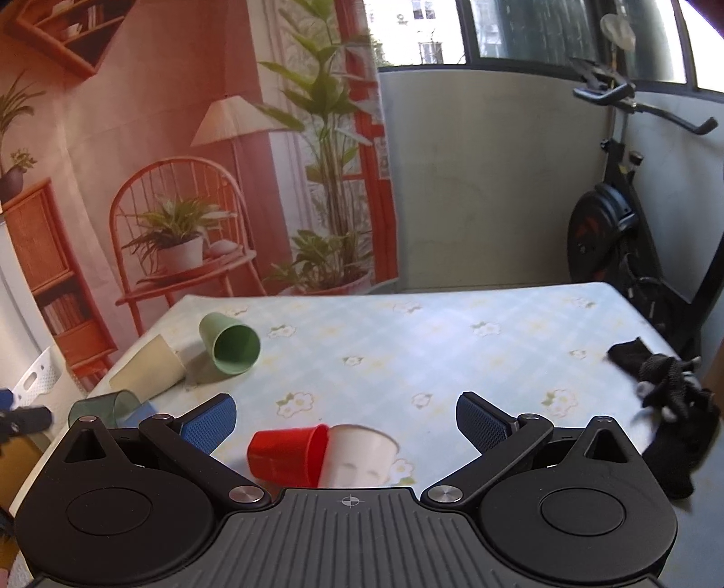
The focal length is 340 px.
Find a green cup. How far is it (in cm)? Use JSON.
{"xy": [232, 343], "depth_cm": 44.7}
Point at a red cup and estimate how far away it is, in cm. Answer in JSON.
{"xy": [288, 458], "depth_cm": 25.2}
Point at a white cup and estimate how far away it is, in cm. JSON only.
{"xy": [360, 456], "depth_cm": 24.6}
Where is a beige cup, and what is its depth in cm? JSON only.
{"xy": [154, 368], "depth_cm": 38.8}
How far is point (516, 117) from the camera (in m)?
1.055
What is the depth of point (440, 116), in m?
1.110
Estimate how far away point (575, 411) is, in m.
0.293
